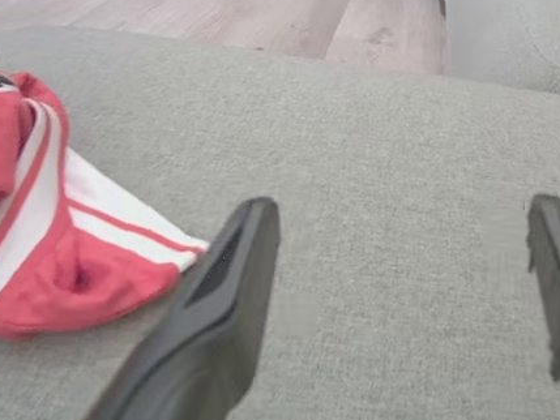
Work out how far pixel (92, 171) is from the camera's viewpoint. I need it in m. 0.274 meters
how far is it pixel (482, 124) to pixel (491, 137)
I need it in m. 0.015 meters
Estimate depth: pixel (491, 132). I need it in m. 0.346 meters
